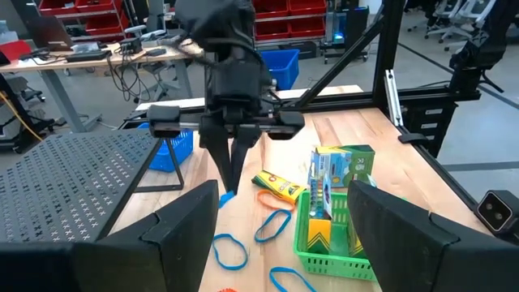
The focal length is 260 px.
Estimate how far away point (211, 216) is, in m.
0.095
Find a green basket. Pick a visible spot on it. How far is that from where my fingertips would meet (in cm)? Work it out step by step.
Where the fingertips would meet: at (285, 194), depth ≈ 11.0 cm
Green basket: at (336, 264), depth ≈ 32.3 cm
Forward = object depth − fingertip depth = 32.3 − 11.0 = 21.3 cm
Right of the fingertips ≈ 8.2 cm
Down from the fingertips ≈ 12.4 cm
Distance = √(forward² + right² + down²) = √(21.3² + 8.2² + 12.4²) = 26.0 cm
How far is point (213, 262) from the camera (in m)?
0.380
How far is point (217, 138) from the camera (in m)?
0.294
